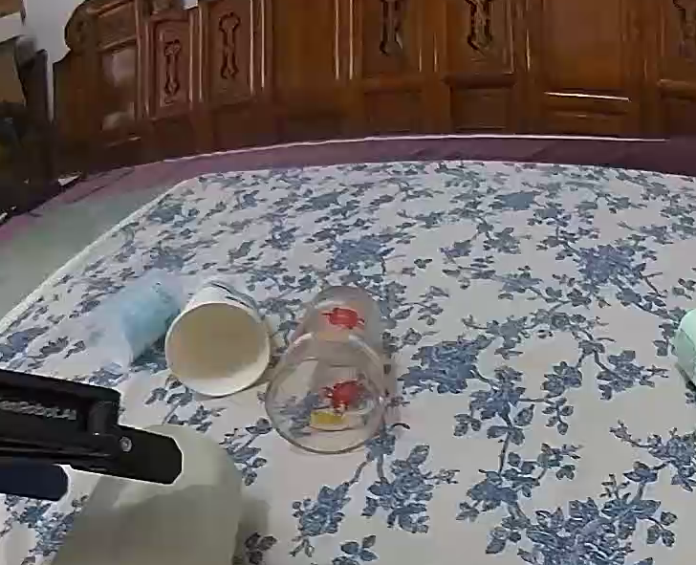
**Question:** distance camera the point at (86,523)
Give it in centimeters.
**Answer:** ~21 cm

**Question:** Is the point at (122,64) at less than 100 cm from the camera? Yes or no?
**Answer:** no

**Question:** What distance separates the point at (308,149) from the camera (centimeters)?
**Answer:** ~146 cm

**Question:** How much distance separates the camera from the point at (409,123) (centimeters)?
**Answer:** ~146 cm

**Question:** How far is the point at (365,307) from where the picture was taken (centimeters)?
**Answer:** ~38 cm

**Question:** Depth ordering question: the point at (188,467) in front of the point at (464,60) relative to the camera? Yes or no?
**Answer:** yes

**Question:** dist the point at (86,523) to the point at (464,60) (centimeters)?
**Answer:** ~137 cm

